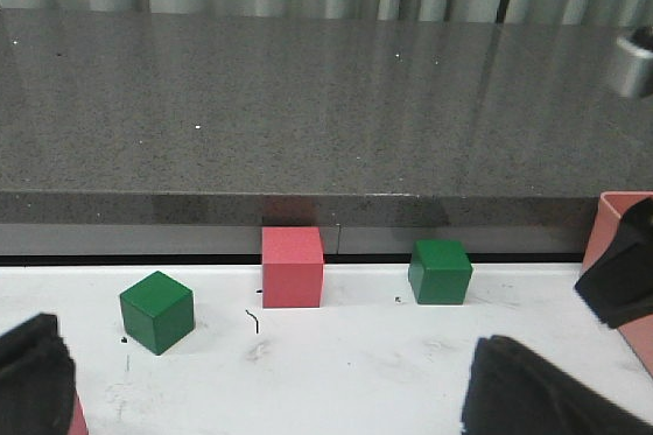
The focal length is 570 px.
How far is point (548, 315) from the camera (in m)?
0.588
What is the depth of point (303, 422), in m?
0.472
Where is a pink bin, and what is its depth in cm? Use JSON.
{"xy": [638, 332], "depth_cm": 53.8}
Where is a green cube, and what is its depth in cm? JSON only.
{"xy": [156, 306], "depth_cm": 50.9}
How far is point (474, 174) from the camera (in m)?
0.630
